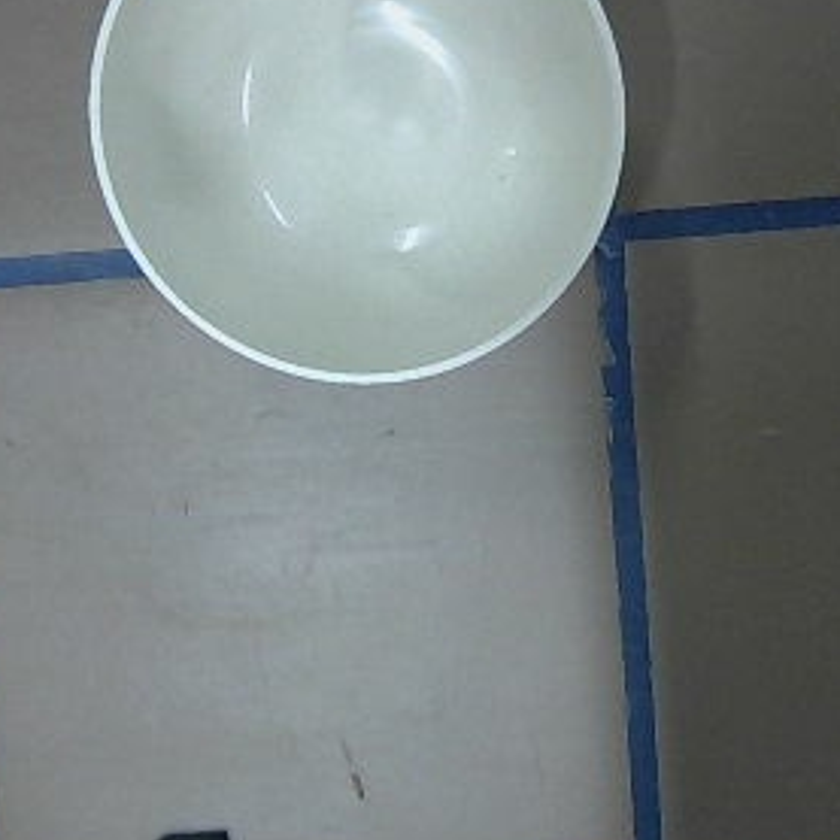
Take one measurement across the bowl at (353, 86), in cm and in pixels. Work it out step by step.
Actual size ≈ 15.2 cm
Edges: (92, 110), (623, 110)
Size in pixels = 623 - 92 = 531 px
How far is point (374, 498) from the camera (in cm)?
48.7
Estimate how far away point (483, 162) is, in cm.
45.8
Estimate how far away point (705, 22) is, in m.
0.459
